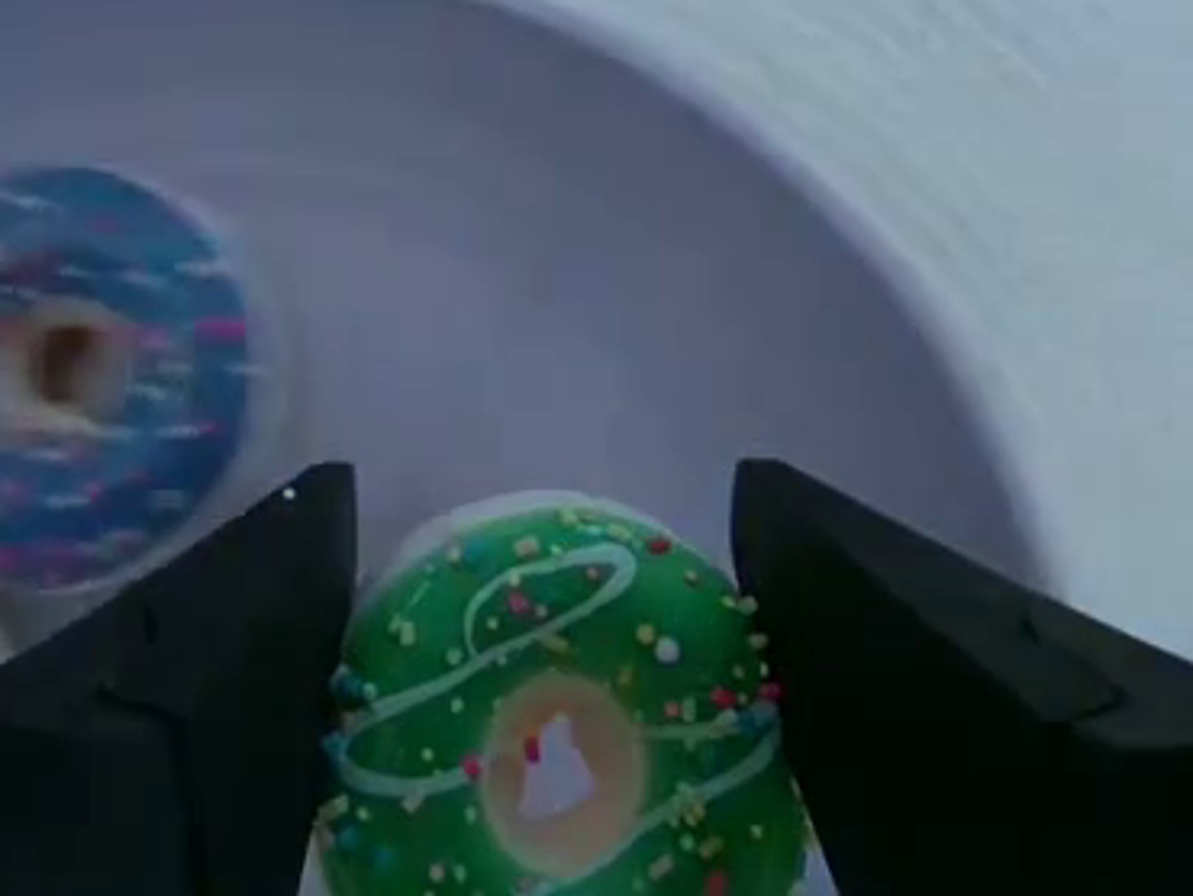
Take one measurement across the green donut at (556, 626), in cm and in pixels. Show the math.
Real span ≈ 3.8 cm
Opposite edges: (340, 697), (775, 697)
Apparent span = 775 - 340 = 435 px
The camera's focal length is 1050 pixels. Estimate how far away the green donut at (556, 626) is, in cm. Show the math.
Distance from the camera = focal length · real span / apparent span = 1050 · 3.8 / 435 = 9.2 cm
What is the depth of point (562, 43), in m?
0.14
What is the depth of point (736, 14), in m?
0.15
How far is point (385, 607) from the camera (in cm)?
9.4
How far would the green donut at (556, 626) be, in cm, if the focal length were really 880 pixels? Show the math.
Distance from the camera = focal length · real span / apparent span = 880 · 3.8 / 435 = 7.7 cm
